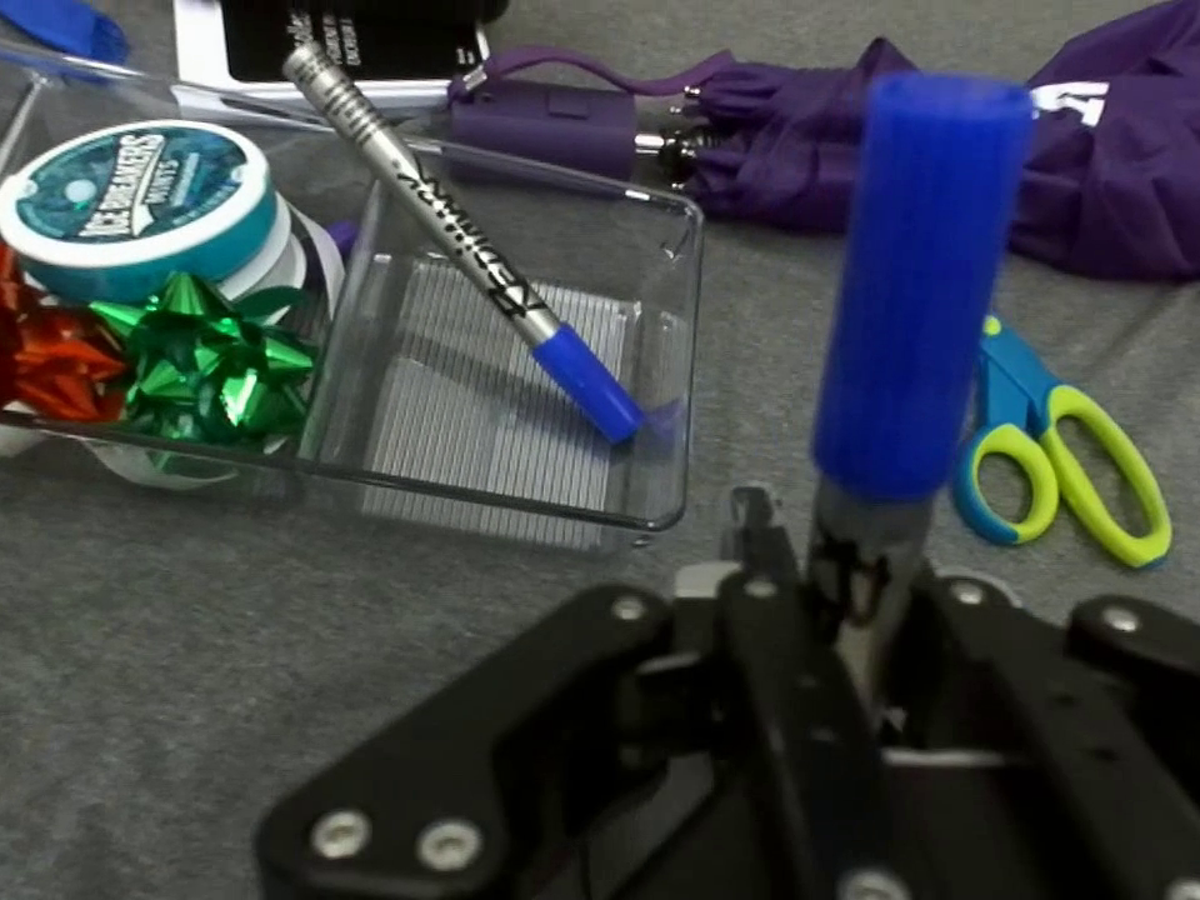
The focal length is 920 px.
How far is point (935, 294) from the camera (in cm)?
11.2
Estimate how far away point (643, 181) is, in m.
0.394
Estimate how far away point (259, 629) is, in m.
0.285
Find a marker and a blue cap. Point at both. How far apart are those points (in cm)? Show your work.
Marker: pixel (560, 351), depth ≈ 31.7 cm
Blue cap: pixel (949, 120), depth ≈ 10.2 cm
Gap across the image ≈ 6.5 cm
Depth gap = 31.7 − 10.2 = 21.5 cm
Total distance = √(gap across the image² + depth gap²) = √(6.5² + 21.5²) = 22.5 cm
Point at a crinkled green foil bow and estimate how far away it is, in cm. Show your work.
Position in the image: (221, 366)
Edges: (188, 440), (209, 283)
Size in the image = √((209 − 188)² + (440 − 283)²) = 158 px
Actual size ≈ 4.7 cm
Distance = focal length × actual size / size in the image = 920 × 4.7 / 158 = 27.4 cm
